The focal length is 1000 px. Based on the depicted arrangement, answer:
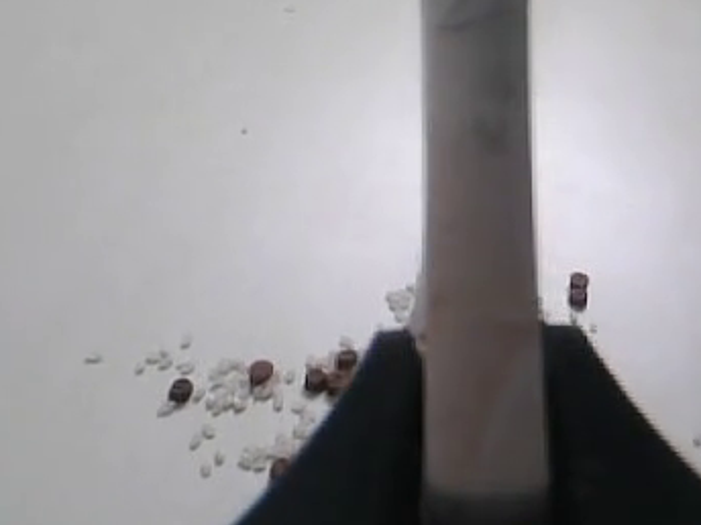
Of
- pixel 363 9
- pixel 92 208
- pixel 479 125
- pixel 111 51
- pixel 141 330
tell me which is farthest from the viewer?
pixel 363 9

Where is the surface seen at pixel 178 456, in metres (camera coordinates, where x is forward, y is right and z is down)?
(0.318, -0.050, 0.057)

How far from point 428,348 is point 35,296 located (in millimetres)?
296

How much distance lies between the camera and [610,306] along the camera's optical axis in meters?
0.378

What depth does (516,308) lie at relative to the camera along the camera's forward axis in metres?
0.088

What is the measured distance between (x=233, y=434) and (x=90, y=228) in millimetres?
110

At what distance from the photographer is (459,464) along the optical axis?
8.7cm

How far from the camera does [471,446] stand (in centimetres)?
8.7

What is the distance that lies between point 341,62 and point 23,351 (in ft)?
0.714

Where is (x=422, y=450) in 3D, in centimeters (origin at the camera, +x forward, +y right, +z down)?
(9.5, 0.7, 1.7)

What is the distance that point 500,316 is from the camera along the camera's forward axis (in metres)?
0.088

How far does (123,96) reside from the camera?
1.495 ft

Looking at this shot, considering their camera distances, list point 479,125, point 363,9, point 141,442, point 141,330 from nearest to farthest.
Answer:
point 479,125 → point 141,442 → point 141,330 → point 363,9

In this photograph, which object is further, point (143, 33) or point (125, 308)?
point (143, 33)

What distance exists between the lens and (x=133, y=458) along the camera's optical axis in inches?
12.49

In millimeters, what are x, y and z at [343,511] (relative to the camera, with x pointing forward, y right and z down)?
(81, 0, 19)

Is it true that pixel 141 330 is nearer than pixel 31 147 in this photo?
Yes

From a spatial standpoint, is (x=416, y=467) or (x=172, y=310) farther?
(x=172, y=310)

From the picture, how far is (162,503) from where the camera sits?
1.005 feet

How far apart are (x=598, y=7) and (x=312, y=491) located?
0.527m

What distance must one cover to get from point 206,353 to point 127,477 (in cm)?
5.1

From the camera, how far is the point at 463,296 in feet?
0.291
